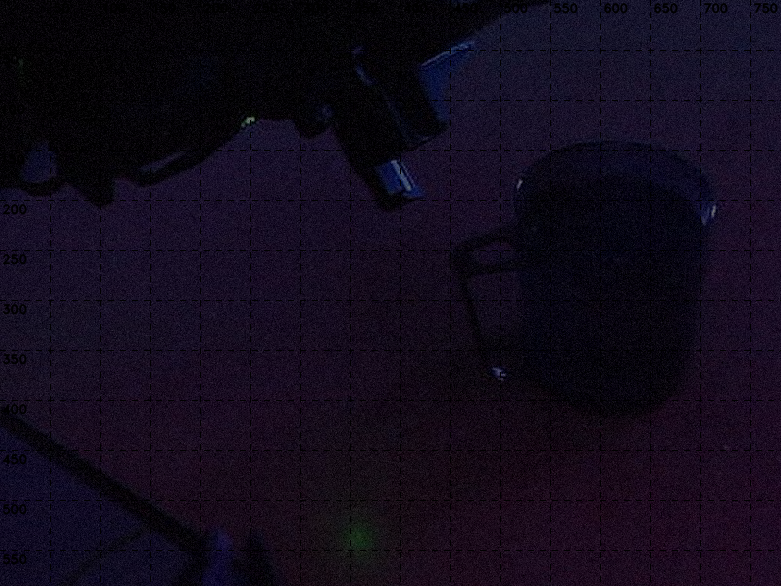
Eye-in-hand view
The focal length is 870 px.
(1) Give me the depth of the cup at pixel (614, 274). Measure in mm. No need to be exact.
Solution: 339 mm
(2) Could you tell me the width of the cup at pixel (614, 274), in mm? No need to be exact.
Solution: 100 mm
